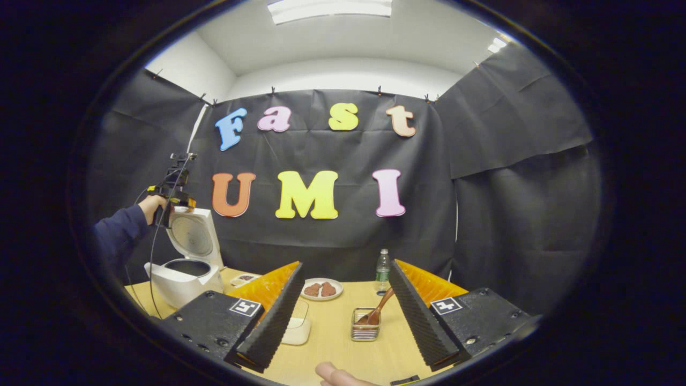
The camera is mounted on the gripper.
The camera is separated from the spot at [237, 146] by 94.1 cm.
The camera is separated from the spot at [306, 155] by 99.8 cm.
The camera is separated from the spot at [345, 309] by 50.9 cm.
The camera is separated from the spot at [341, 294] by 63.6 cm.
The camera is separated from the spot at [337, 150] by 101.1 cm.
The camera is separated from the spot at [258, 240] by 88.1 cm.
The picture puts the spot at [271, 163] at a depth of 96.7 cm.
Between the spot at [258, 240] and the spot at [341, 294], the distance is 57.4 cm.
